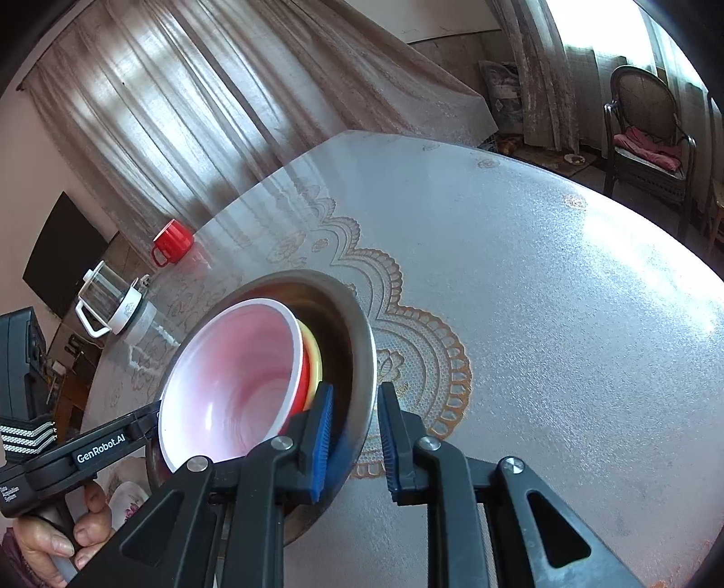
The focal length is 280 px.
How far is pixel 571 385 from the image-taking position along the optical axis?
10.4 centimetres

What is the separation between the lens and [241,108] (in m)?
1.186

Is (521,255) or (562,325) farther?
(521,255)

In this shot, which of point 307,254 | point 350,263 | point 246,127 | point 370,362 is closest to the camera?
point 370,362

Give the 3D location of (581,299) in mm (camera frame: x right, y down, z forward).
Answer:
(135, -10, 125)

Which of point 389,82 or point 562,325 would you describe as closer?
point 562,325

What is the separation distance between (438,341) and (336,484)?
0.101m

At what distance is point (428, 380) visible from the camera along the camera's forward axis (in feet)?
0.477

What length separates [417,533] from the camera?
0.097 metres

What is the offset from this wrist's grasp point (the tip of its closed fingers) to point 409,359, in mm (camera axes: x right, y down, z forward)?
(30, -11, 29)

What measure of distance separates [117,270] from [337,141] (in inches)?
77.89

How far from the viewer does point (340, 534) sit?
0.110 metres

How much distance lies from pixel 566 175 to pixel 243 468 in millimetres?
2065

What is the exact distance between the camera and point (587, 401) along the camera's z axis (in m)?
0.095

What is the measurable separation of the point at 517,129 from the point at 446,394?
236.8cm

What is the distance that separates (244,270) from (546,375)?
1.113ft

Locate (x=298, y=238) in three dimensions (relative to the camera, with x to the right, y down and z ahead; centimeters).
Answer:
(-6.7, -9.3, 31.8)

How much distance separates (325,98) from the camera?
122.3 cm

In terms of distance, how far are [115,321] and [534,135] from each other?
251.3cm

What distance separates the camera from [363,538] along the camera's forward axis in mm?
105

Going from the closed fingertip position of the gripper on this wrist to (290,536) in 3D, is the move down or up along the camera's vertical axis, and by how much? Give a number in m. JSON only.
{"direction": "down", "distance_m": 0.051}

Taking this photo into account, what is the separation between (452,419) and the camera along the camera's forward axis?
0.126 m

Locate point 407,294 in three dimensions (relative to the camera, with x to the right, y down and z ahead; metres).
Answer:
(0.036, -0.015, 0.190)

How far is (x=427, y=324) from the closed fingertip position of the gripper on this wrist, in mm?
66

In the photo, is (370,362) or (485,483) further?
(370,362)

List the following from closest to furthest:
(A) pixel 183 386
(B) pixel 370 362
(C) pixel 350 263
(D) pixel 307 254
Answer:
(B) pixel 370 362, (A) pixel 183 386, (C) pixel 350 263, (D) pixel 307 254

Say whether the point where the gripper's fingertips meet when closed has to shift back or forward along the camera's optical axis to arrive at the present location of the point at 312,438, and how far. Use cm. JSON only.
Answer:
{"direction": "back", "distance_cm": 4.9}
